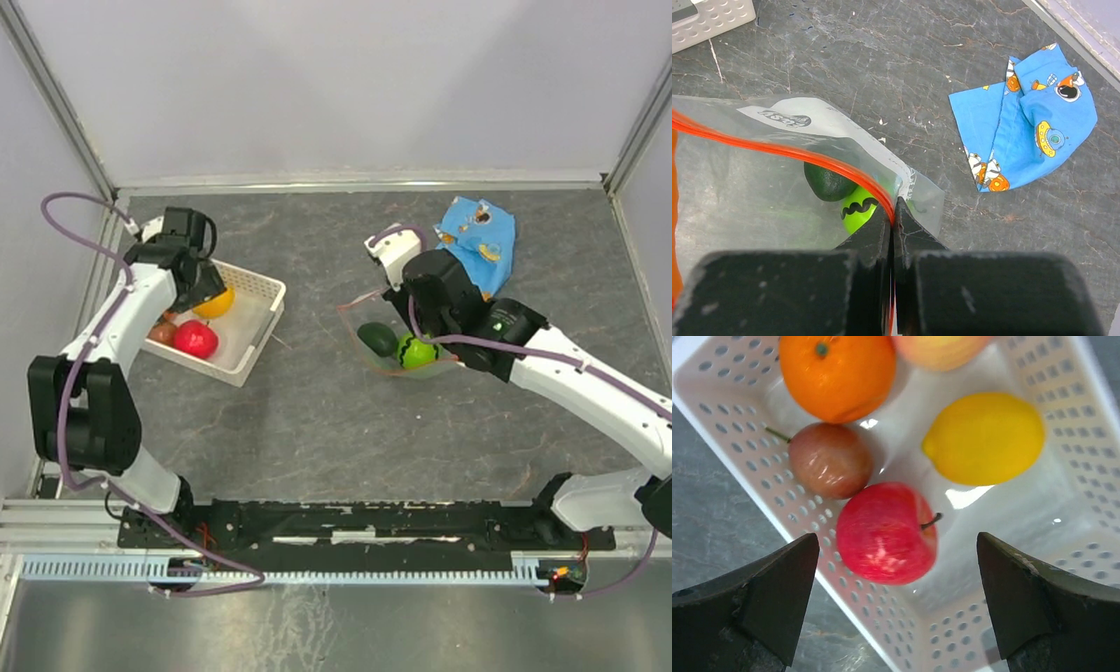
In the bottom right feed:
Query: fingertips to the brown-red fruit at (829, 460) under 15 centimetres? Reply YES or NO.
Result: YES.
Query: How far am I from the red apple at (885, 533), measured at the fingertips in cm? Reply in plain English.
Result: Straight-line range from the fingertips to the red apple at (885, 533): 3.1 centimetres.
Query: What is the lateral distance, with direction, from the gripper tips to the yellow lemon at (983, 439) in cm? Use a full sentence.
Result: To line the gripper up with the yellow lemon at (983, 439), it needs to move 6.1 centimetres right.
Query: Work out how far left or right the white basket at (903, 630) is from the claw. (Unit: cm) Use a full sentence.
Result: The side-to-side move that centers the gripper on the white basket at (903, 630) is 0.5 centimetres right.
Query: what's the forward distance to the yellow lemon at (983, 439) from the fingertips along the gripper's pointing direction
(Unit: cm) Use a full sentence.
Result: Moving straight along its axis, the tool tip reaches the level of the yellow lemon at (983, 439) after 7.4 centimetres.
